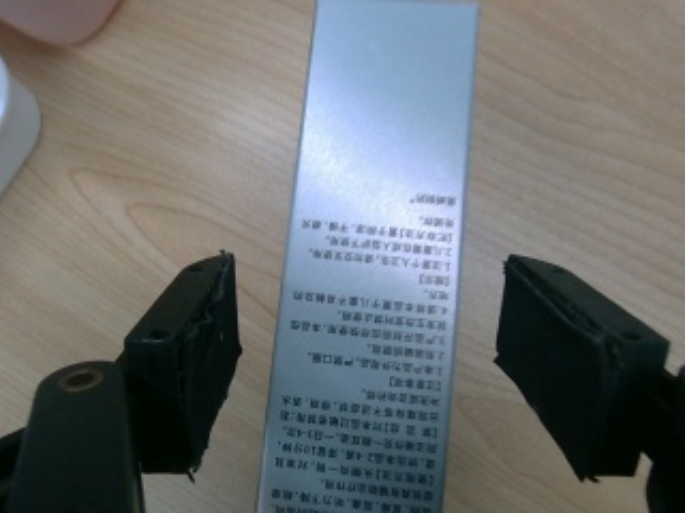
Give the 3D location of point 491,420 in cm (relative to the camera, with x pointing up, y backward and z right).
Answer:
(-6.1, -17.3, 5.5)

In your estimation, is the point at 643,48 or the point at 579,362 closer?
the point at 579,362

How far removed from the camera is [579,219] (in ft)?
0.602

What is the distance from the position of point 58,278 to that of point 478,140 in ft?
0.574

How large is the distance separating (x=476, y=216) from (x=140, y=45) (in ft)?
0.509

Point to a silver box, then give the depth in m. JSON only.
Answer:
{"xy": [379, 244], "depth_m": 0.090}

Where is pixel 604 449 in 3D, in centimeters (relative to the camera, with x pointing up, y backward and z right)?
(-2.9, -7.1, 4.0)

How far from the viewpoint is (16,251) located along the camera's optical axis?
7.08 inches

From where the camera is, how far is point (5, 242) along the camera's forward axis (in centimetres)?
18.0

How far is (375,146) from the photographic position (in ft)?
0.306

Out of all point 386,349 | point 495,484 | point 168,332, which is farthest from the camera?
point 495,484

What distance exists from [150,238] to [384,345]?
0.127 m

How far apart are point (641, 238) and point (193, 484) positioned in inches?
7.62

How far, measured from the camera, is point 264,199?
183 millimetres

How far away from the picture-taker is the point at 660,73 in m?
0.191

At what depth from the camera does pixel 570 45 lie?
192mm

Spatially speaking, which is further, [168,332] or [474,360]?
[474,360]

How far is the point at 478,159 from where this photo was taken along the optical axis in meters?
0.186
